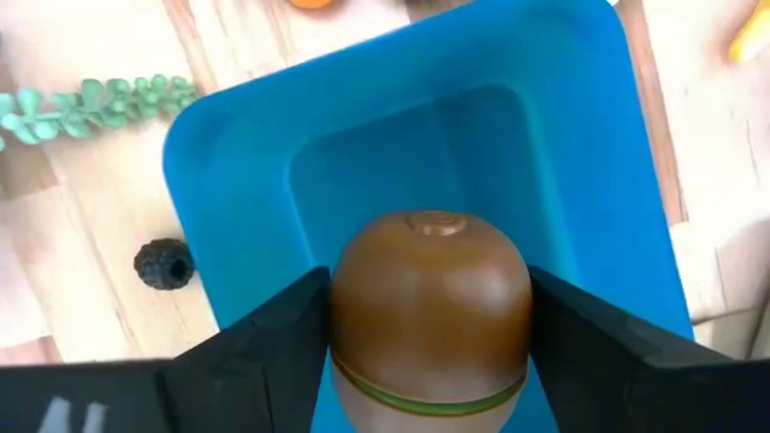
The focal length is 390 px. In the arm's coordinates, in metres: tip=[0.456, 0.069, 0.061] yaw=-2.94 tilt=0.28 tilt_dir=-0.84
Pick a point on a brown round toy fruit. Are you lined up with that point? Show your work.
Brown round toy fruit: pixel (431, 289)
Going straight down, the gripper lands at: (430, 283)
Error right in the picture: about 0.001 m
Error up in the picture: about 0.007 m
Picture right, in the arm's axes = (cos(yaw), sin(yaw)) = (cos(-2.94), sin(-2.94)) = (-0.980, -0.200)
Picture up, in the arm's axes = (-sin(yaw), cos(yaw)) = (0.200, -0.980)
Move = error right * picture right + error up * picture up = 0.001 * (-0.980, -0.200) + 0.007 * (0.200, -0.980) = (0.000, -0.007) m
Target = tip + move = (0.456, 0.069) + (0.000, -0.007) = (0.456, 0.062) m
Length of the move = sqrt(0.000^2 + (-0.007)^2) = 0.007 m
Lined up (within 0.02 m)? 0.007 < 0.02, so yes
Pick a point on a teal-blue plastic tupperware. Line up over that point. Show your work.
Teal-blue plastic tupperware: pixel (469, 114)
Going straight down, the gripper lands at: (430, 283)
Error right in the picture: about 0.012 m
Error up in the picture: about 0.054 m
Picture right, in the arm's axes = (cos(yaw), sin(yaw)) = (cos(-2.94), sin(-2.94)) = (-0.980, -0.200)
Picture up, in the arm's axes = (-sin(yaw), cos(yaw)) = (0.200, -0.980)
Move = error right * picture right + error up * picture up = 0.012 * (-0.980, -0.200) + 0.054 * (0.200, -0.980) = (-0.001, -0.055) m
Target = tip + move = (0.456, 0.069) + (-0.001, -0.055) = (0.455, 0.014) m
Length of the move = sqrt((-0.001)^2 + (-0.055)^2) = 0.055 m
Lined up to begin with (within 0.02 m)? 0.055 >= 0.02, so no
